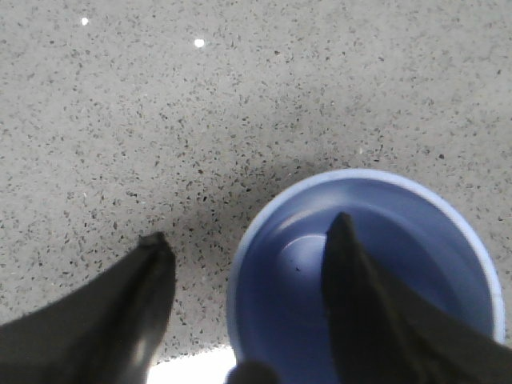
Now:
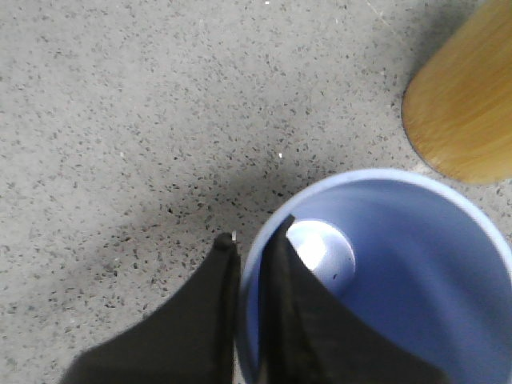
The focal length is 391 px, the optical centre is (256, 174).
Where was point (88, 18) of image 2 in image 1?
out of view
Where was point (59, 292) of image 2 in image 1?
[468, 153]
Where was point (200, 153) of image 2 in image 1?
out of view
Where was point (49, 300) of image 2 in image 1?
[457, 156]
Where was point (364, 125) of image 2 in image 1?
out of view
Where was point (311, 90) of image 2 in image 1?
out of view
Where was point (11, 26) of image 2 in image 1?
out of view
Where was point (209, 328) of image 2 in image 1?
on the gripper
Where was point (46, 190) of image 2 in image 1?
[474, 67]
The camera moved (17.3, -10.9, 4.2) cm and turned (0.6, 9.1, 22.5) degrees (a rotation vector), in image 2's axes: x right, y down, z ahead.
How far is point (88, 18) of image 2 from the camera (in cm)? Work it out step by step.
In image 1: out of view, so can't triangulate
Depth ~ 23.9 cm
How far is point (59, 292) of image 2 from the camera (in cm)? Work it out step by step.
In image 1: (468, 153)
Lens distortion: small
Corrected for the turn = (468, 153) rotated by (-0.6, -9.1, -22.5) degrees = (373, 96)
Disparity in x = 373 - 59 = 314 px
Pixels from centre = 373 - 256 = 117 px
Depth = (focal length * move right - pixels from centre * move ahead) / disparity = (391 * 17.3 - 117 * 4.2) / 314 = (6764.3 - 491.4) / 314 = 6272.9 / 314 = 20.0 cm
